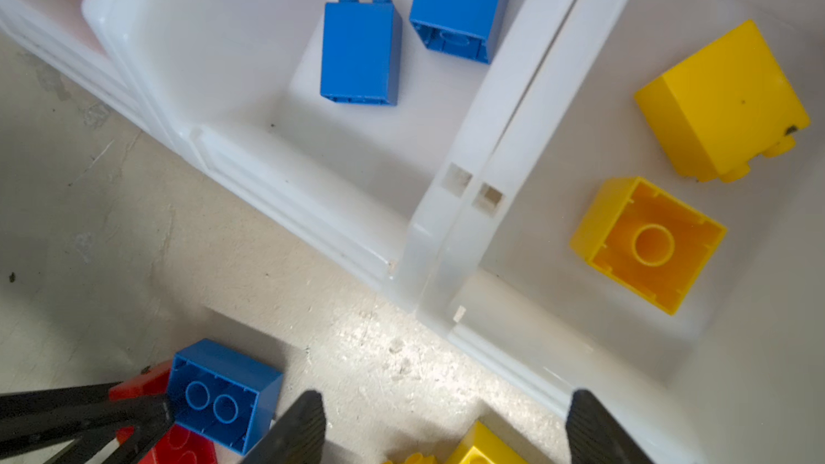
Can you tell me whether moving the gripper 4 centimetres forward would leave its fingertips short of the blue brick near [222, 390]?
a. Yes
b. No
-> a
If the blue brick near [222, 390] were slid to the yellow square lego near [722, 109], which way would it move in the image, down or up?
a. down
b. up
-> b
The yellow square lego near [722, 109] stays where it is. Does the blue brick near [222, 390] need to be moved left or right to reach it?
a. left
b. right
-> b
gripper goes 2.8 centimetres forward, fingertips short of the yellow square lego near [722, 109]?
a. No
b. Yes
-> b
